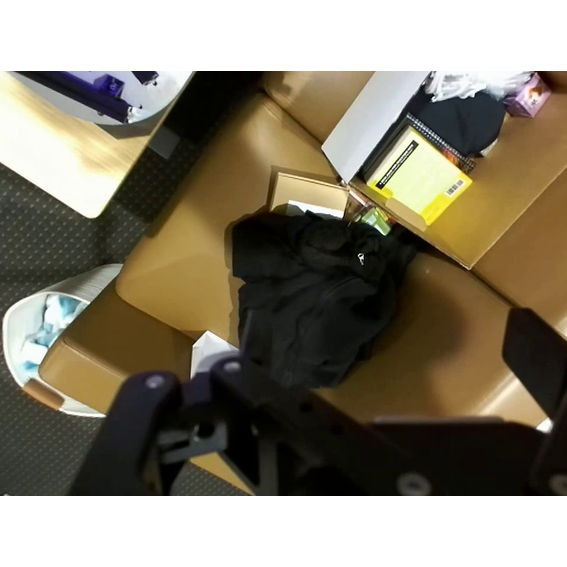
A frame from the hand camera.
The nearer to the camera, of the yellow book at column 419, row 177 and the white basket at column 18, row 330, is the yellow book.
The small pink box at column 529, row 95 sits 33 inches from the camera.
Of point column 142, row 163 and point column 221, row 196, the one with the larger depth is point column 142, row 163.
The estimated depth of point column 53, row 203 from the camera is 56 inches.
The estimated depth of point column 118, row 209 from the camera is 57 inches.
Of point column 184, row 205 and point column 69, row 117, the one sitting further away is point column 184, row 205.
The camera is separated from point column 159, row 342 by 41 inches.
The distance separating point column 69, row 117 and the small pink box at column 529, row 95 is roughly 33 inches.
